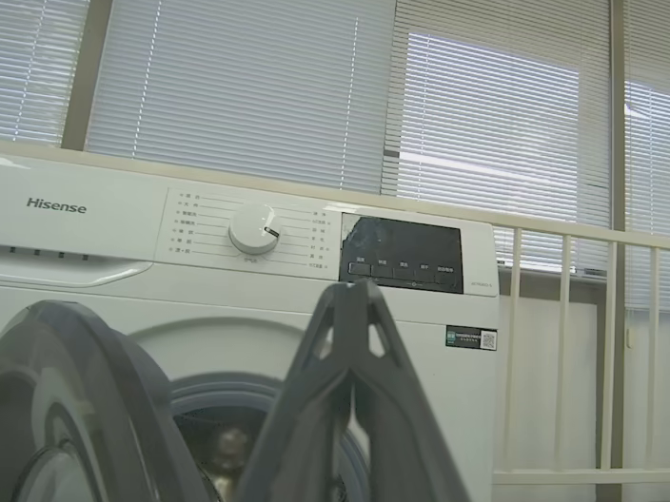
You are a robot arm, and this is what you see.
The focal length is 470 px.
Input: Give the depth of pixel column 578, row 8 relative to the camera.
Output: That's 151.1 cm.
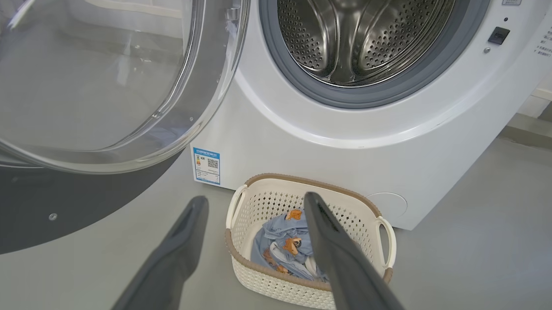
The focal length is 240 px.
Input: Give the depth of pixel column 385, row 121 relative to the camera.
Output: That's 44.7 cm.
